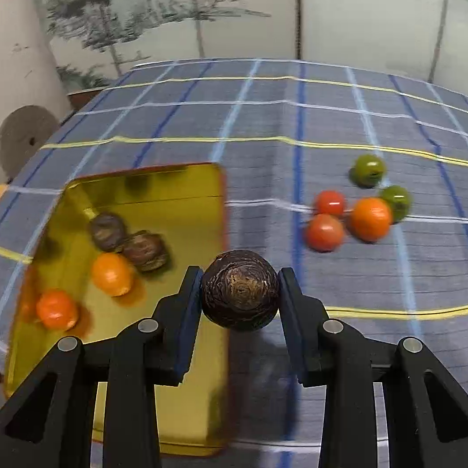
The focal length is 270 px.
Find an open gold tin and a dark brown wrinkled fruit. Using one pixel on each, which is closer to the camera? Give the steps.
Open gold tin: pixel (190, 399), depth ≈ 15.7 cm
Dark brown wrinkled fruit: pixel (240, 289), depth ≈ 10.1 cm
Comparison: 10.1 < 15.7
Answer: dark brown wrinkled fruit
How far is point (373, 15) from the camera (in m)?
0.629
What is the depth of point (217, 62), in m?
0.571
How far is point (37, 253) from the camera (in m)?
0.195
